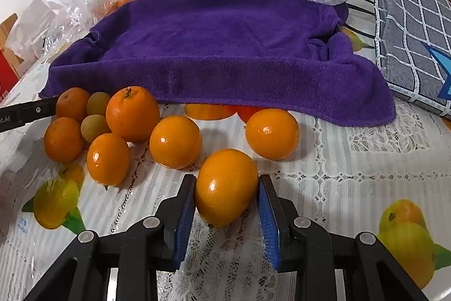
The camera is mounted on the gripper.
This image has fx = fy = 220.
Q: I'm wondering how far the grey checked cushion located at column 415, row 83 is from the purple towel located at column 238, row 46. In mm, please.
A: About 182 mm apart.
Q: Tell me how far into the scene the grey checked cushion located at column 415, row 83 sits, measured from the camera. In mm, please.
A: Roughly 139 mm.
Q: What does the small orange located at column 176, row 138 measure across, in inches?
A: That'd be about 1.3 in.
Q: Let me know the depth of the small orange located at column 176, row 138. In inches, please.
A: Looks like 5.1 in.
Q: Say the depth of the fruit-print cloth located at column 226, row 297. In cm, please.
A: 8.6 cm or so.
